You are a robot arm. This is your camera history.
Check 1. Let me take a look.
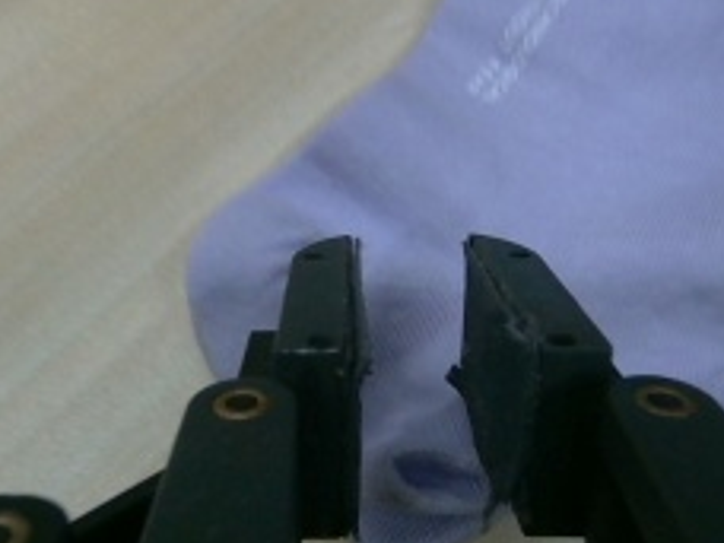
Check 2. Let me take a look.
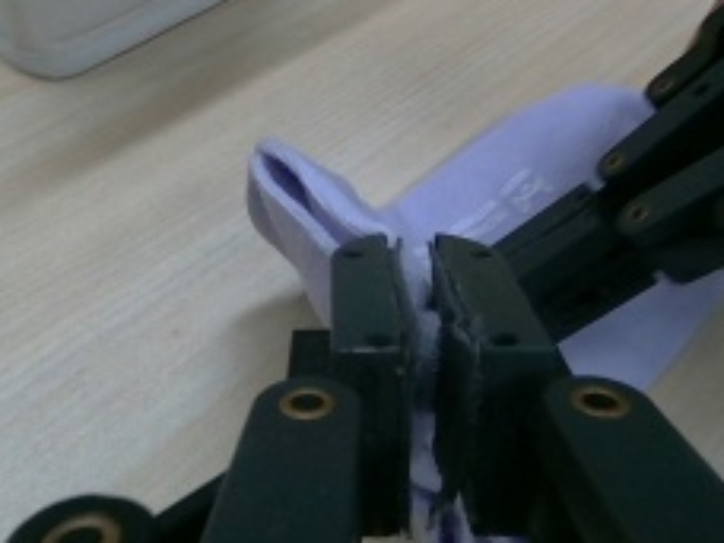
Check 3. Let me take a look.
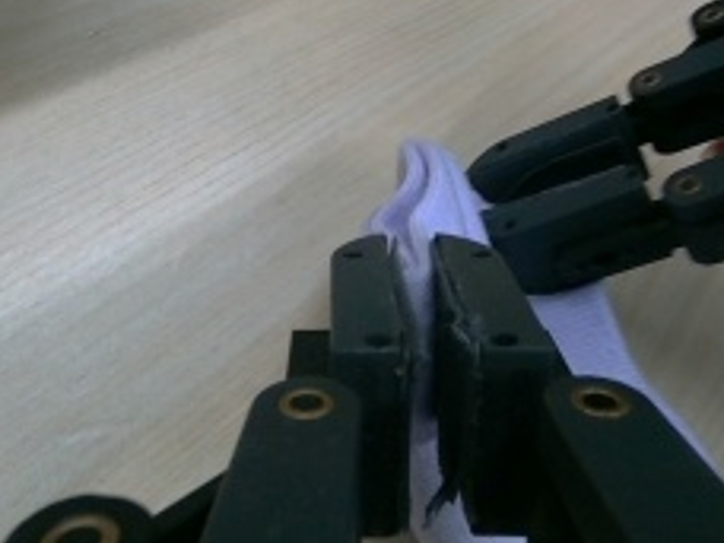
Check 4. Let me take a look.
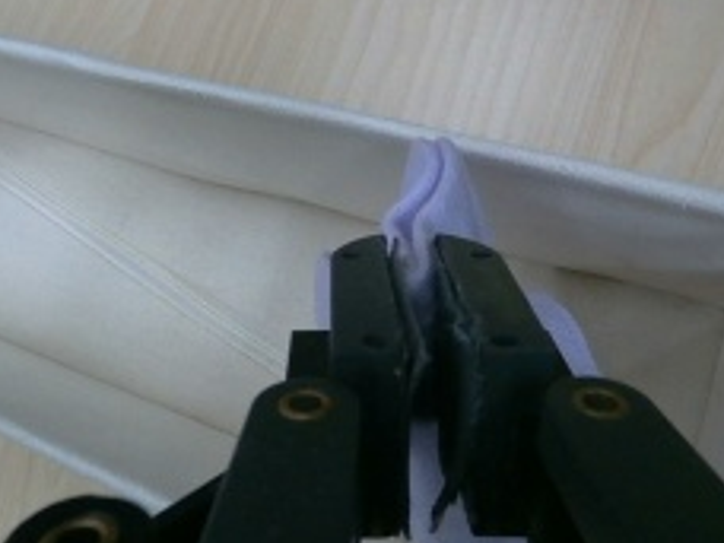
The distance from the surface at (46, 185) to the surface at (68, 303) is 2.2 inches.
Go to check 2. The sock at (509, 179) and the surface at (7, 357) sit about 5.4 inches from each other.
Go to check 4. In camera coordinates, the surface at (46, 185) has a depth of 11.6 inches.
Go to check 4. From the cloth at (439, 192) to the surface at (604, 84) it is 6.2 inches.
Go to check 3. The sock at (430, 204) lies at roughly 5.4 inches from the camera.
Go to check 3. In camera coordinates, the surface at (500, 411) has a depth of 2.9 inches.
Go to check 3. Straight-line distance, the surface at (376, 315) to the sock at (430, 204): 2.3 inches.
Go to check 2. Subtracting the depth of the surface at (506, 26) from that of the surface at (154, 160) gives -2.2 inches.
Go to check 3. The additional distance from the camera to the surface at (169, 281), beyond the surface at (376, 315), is 2.3 inches.
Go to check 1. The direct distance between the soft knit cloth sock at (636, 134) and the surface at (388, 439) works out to 3.4 inches.
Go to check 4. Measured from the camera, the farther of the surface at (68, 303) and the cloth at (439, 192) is the surface at (68, 303).
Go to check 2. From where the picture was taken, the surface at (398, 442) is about 3.0 inches away.
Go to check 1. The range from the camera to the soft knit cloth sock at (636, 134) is 5.6 inches.
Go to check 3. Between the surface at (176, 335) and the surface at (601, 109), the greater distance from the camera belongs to the surface at (601, 109).
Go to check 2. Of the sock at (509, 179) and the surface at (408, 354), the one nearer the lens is the surface at (408, 354).
